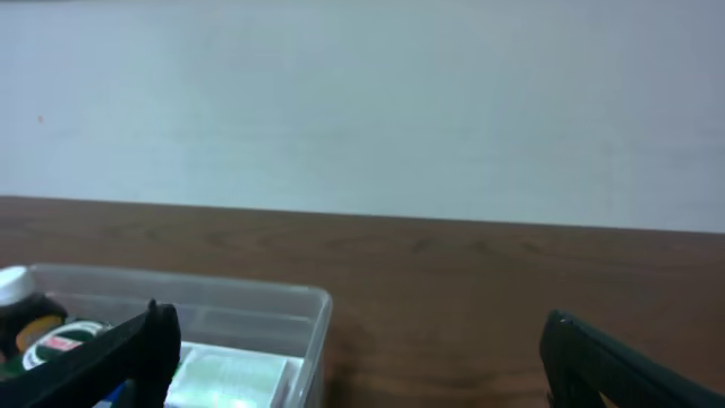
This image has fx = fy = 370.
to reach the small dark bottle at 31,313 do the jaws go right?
nope
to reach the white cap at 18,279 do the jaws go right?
nope
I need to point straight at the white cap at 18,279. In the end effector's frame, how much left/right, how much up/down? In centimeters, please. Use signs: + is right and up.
-30, -12
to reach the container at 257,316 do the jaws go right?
nope
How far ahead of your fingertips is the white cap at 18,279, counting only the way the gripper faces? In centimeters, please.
19
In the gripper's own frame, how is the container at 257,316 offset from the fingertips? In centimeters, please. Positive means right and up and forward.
-9, -16, 19
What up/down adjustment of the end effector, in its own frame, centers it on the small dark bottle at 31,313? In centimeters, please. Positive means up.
-16
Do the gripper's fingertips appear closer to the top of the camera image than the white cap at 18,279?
nope
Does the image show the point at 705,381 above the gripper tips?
nope
